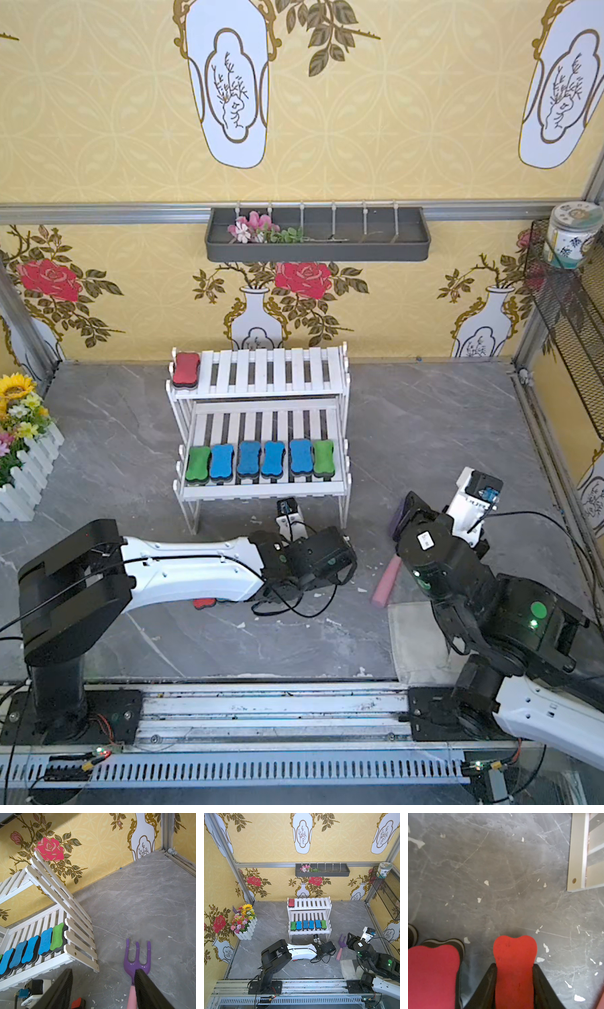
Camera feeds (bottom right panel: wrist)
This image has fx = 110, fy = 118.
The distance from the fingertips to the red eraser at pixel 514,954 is 1.5cm.
